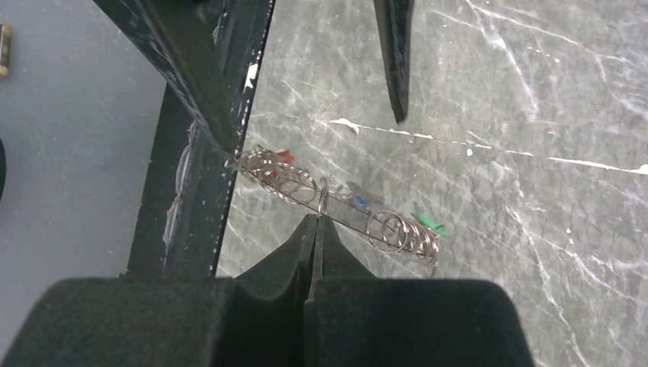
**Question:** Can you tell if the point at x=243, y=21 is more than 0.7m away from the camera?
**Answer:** Nope

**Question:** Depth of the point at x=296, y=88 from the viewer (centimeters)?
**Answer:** I'd estimate 39.3cm.

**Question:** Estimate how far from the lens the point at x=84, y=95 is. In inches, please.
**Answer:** Around 17.7in.

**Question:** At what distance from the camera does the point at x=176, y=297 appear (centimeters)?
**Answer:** About 3.2cm from the camera.

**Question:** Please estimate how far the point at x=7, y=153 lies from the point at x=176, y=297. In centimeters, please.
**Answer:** That's roughly 62.7cm.

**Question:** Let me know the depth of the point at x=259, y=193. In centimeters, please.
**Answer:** The camera is 39.3cm from the point at x=259, y=193.

